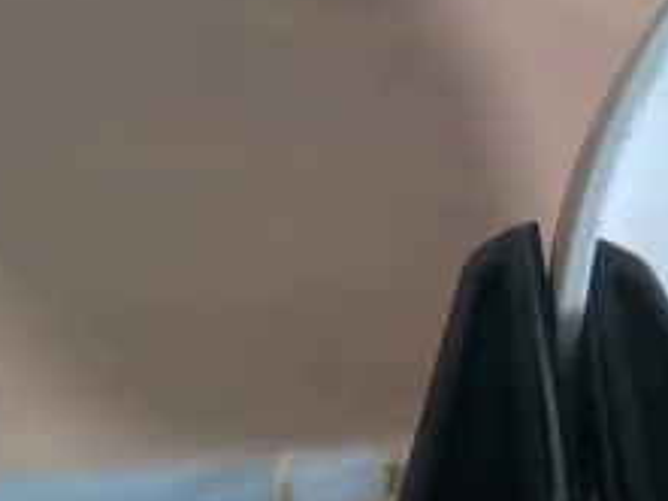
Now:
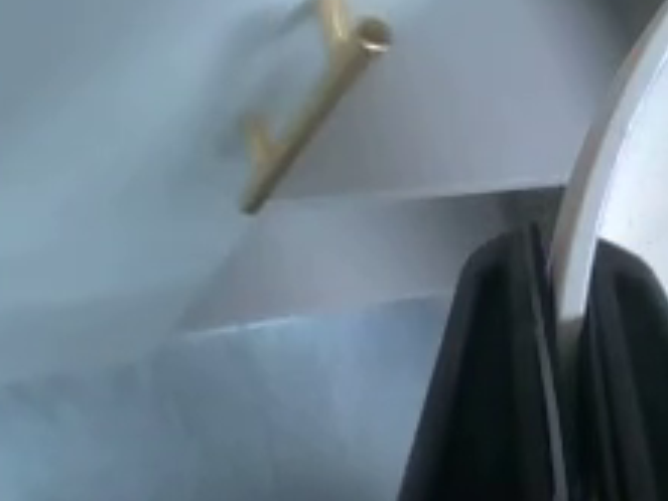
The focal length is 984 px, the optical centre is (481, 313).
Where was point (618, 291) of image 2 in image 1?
on the gripper
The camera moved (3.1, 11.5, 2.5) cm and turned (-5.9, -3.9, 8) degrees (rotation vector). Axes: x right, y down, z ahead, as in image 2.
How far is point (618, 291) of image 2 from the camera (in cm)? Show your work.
Match in image 1: it moves with the camera, so can't triangulate
Estimated depth ≈ 10.1 cm
